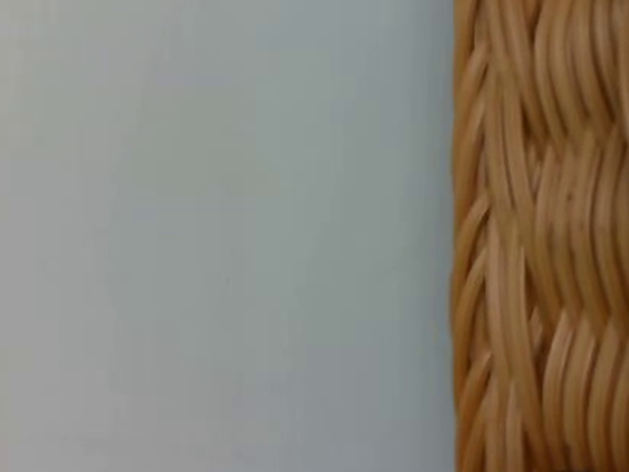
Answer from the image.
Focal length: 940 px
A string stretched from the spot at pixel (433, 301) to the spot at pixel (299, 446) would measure 7 centimetres.
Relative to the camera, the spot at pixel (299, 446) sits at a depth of 28 centimetres.
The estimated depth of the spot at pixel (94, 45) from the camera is 25 centimetres.
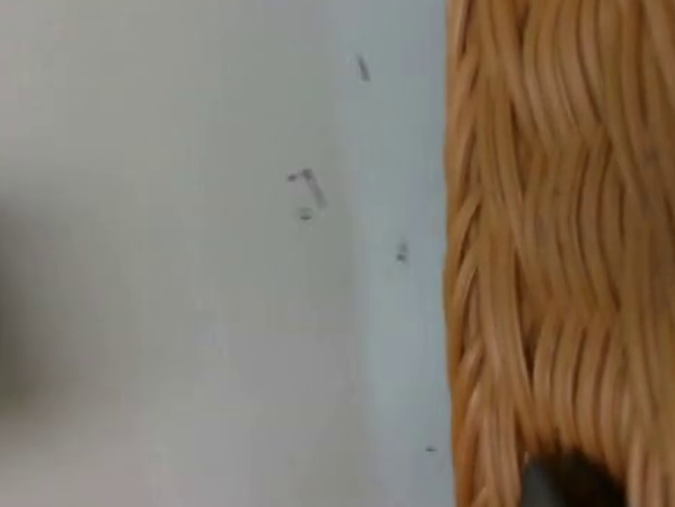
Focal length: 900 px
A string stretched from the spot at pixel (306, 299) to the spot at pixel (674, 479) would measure 16 centimetres.
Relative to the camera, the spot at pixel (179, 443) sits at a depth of 22 centimetres.
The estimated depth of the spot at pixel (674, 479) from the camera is 10 centimetres.
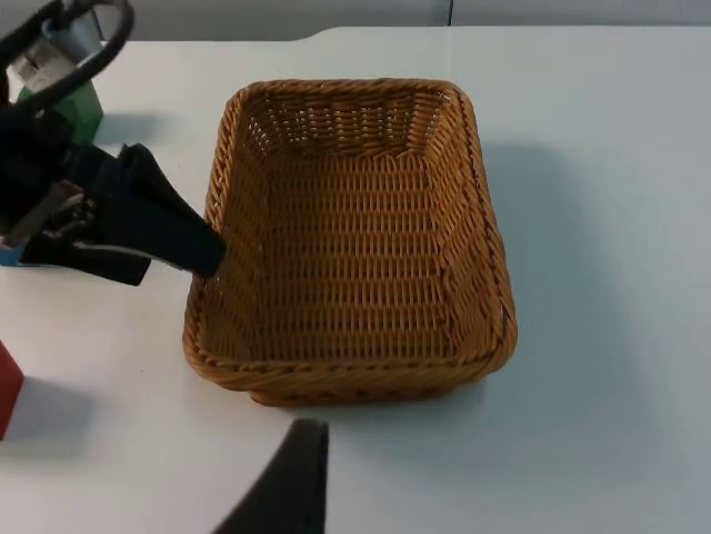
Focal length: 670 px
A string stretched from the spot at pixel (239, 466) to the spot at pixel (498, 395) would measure 17 centimetres.
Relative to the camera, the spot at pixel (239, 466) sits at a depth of 42 centimetres.
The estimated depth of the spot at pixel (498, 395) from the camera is 45 centimetres.
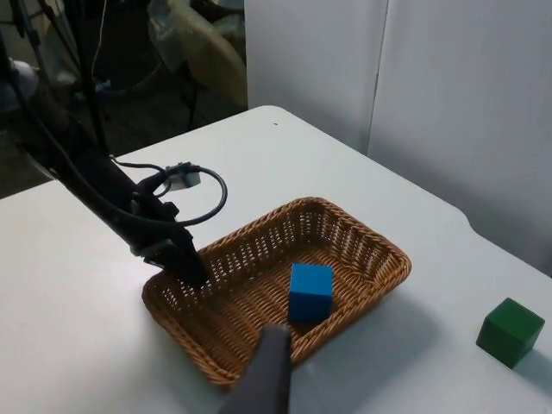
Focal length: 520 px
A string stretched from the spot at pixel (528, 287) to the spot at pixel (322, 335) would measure 34 centimetres.
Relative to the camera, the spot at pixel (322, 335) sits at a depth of 57 centimetres.
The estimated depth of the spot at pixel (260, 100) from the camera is 129 centimetres.
